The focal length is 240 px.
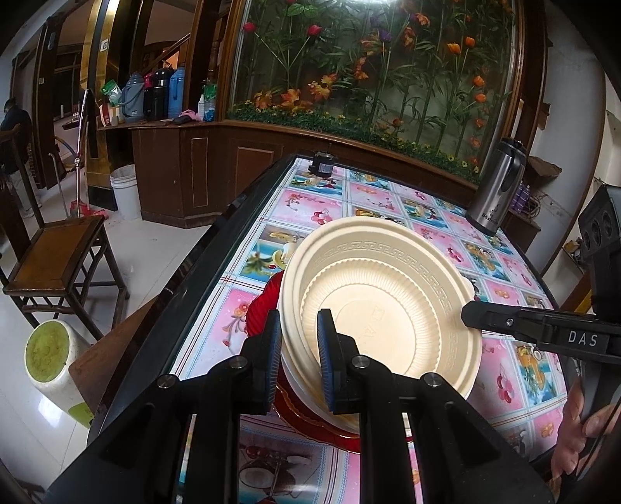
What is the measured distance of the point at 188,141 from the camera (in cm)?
122.0

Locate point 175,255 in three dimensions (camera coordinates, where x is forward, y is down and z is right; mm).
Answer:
(1327, 6, -755)

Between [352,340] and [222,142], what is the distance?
1.50 m

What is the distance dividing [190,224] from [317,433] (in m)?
1.65

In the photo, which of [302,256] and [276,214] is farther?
[276,214]

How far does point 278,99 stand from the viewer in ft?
3.89

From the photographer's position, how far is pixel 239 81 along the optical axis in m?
1.15

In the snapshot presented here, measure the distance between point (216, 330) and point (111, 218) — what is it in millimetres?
1942

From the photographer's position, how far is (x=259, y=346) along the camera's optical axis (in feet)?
0.30

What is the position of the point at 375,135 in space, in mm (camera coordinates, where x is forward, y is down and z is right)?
(1257, -713, 462)

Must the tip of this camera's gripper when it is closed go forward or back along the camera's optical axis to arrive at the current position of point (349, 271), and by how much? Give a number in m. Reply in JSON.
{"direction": "forward", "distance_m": 0.050}

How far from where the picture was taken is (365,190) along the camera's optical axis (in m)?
0.59

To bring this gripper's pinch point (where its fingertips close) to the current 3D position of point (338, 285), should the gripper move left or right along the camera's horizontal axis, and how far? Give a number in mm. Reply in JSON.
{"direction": "right", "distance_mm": 30}

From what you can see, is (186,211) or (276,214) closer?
(276,214)

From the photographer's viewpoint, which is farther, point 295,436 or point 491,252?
point 491,252

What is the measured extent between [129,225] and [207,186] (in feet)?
2.29

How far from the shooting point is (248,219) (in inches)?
15.26

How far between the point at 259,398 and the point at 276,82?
59.45 inches

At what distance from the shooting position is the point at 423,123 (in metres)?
1.17

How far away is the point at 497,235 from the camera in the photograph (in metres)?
0.60

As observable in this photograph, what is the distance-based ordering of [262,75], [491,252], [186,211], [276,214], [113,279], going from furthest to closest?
[186,211], [262,75], [113,279], [491,252], [276,214]

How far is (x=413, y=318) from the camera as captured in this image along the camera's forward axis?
0.573 ft

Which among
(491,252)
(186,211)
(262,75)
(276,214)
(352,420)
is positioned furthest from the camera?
(186,211)

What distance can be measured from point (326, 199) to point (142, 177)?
4.841 feet

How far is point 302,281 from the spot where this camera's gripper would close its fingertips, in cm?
2.0

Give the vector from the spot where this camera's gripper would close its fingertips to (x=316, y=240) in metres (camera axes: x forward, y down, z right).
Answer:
(0.022, -0.043, 0.012)

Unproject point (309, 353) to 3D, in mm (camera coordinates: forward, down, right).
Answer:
(104, 46, 5)
